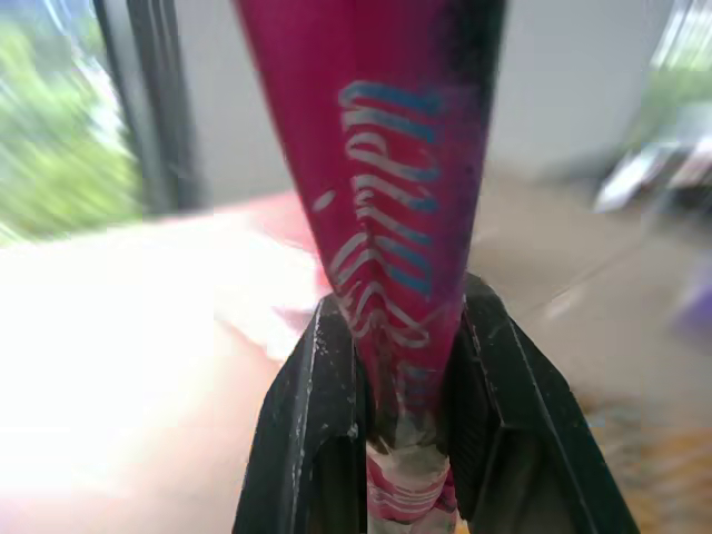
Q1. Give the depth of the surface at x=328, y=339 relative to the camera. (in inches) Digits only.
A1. 2.6

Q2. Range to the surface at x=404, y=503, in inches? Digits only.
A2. 3.3

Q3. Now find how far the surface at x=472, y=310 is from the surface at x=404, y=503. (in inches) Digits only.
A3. 1.6

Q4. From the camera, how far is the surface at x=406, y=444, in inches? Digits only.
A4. 2.8

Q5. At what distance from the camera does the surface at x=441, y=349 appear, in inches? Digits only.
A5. 2.5

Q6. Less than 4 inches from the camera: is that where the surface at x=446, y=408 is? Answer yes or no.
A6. Yes

